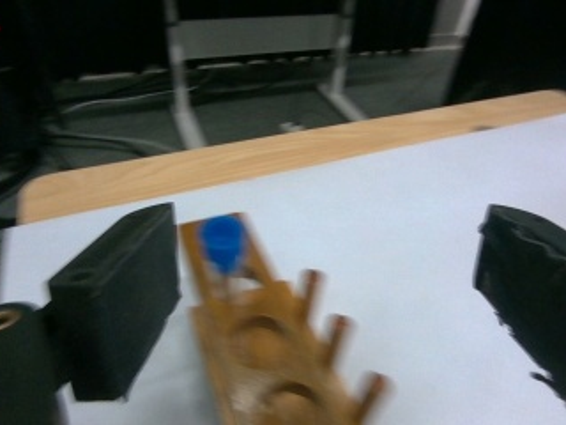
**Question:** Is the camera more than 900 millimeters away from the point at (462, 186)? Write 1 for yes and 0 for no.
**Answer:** 0

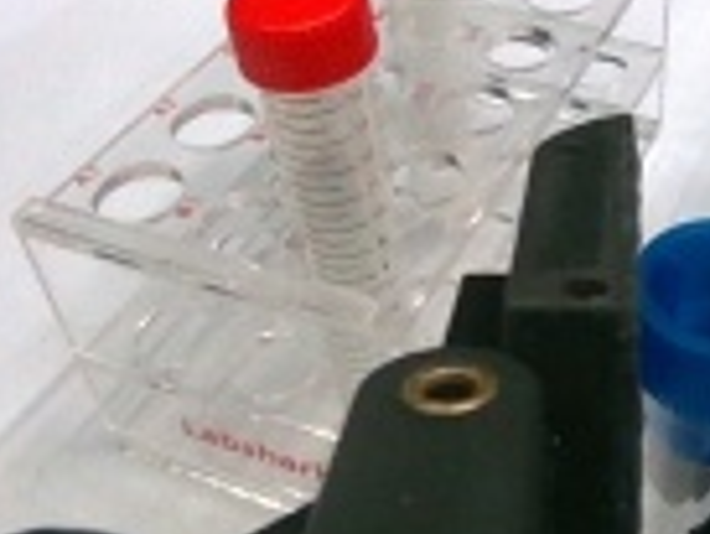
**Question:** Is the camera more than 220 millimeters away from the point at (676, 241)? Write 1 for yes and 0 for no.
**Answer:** 0

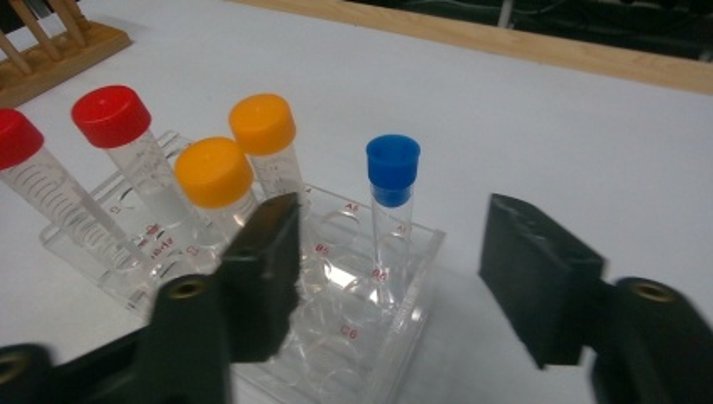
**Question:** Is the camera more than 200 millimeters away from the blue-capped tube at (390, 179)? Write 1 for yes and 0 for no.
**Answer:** 0

